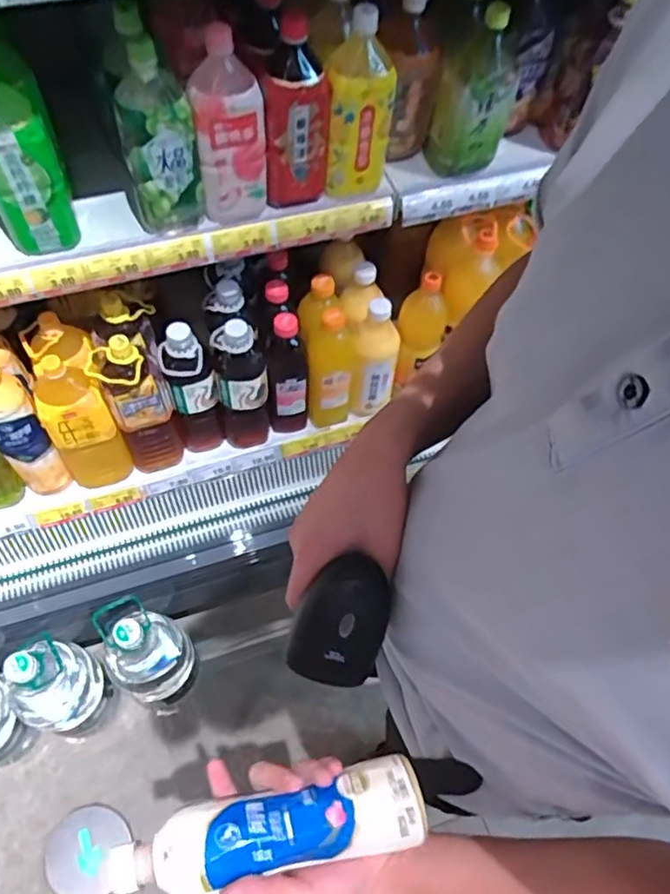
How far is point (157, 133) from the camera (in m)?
0.741
